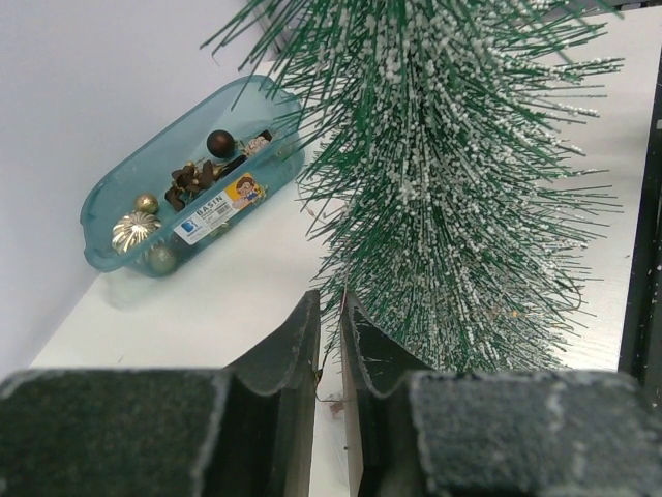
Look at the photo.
Question: How far must I push the gripper forward so the fingertips line up with the teal tray at column 184, row 233?
Answer: 28.4cm

Question: Compute the lateral displacement of the teal tray at column 184, row 233 from the center of the fingertips.
Answer: 19.9cm left

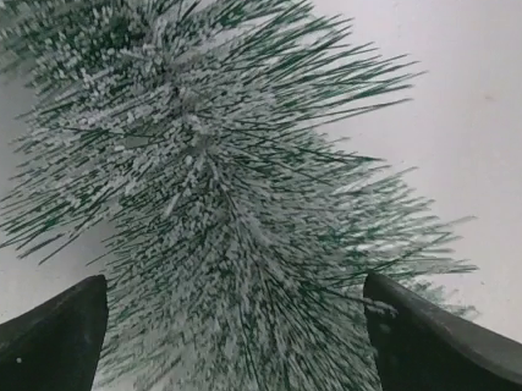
Question: How far must I push the gripper forward so the fingertips line up with the tree at column 188, row 78?
Answer: 7.4cm

Question: Compute the lateral displacement of the tree at column 188, row 78 from the center of the fingertips.
Answer: 1.7cm left

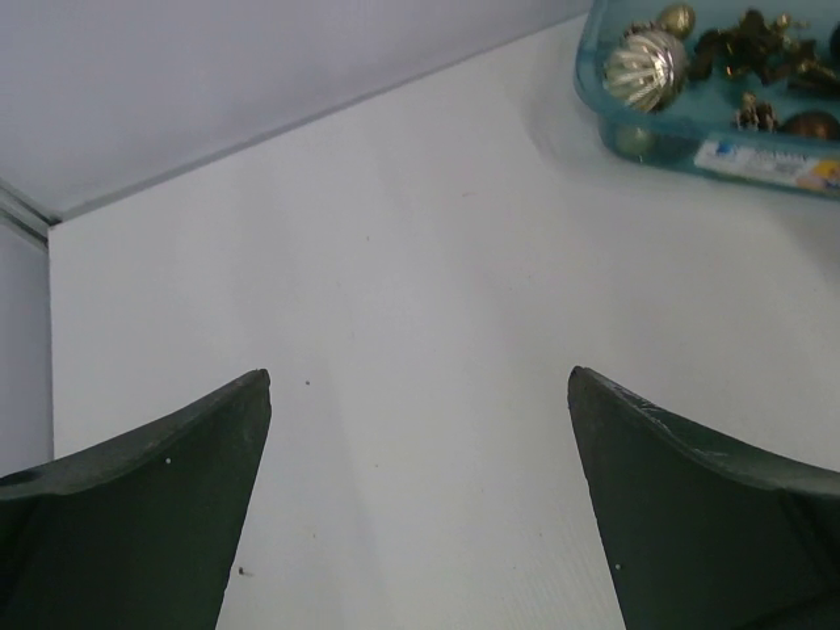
Question: How far must I push the gripper forward so the fingertips line up with the tray at column 692, row 137?
Answer: 30.9cm

Question: Compute the lateral displacement of the tray at column 692, row 137 from the center of the fingertips.
Answer: 22.9cm right

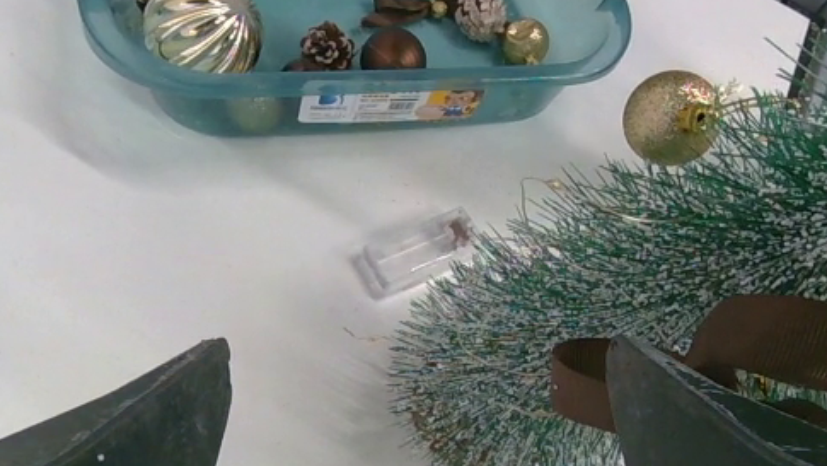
Question: How far must I push the gripper forward so the fingertips line up with the gold glitter ball at column 670, row 130?
Answer: 12.9cm

Question: Compute the lateral displacement of the gold glitter ball at column 670, row 130 from the center of the fingertips.
Answer: 10.0cm right

